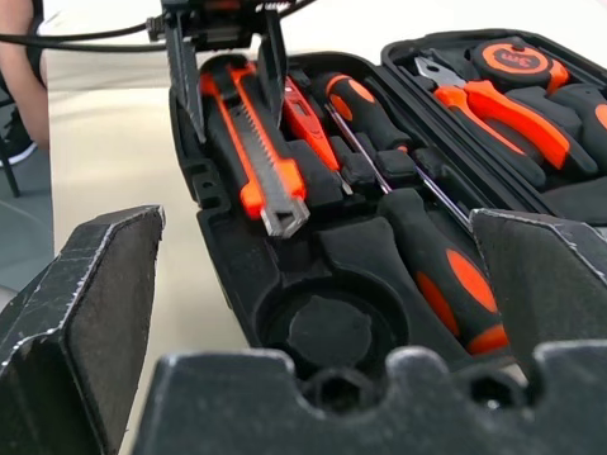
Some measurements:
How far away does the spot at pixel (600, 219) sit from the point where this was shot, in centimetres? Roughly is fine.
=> 23 cm
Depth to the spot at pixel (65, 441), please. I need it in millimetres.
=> 62 mm
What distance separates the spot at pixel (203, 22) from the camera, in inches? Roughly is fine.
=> 10 in
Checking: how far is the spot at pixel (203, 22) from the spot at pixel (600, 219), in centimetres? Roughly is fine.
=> 22 cm
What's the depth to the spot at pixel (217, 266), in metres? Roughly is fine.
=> 0.21 m
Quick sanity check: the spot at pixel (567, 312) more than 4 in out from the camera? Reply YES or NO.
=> NO
